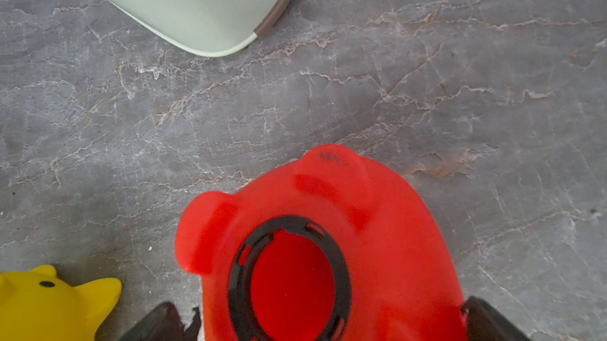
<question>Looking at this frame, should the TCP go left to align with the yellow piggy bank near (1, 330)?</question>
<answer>Yes.</answer>
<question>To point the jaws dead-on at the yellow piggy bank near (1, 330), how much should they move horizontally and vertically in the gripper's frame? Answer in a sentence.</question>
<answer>The alignment correction needed for the yellow piggy bank near (1, 330) in the gripper's own frame is 16.0 centimetres left and 5.3 centimetres down.</answer>
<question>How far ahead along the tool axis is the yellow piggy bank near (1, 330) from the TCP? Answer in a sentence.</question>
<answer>The gripper's remaining advance to be level with the yellow piggy bank near (1, 330) is 2.9 centimetres.</answer>
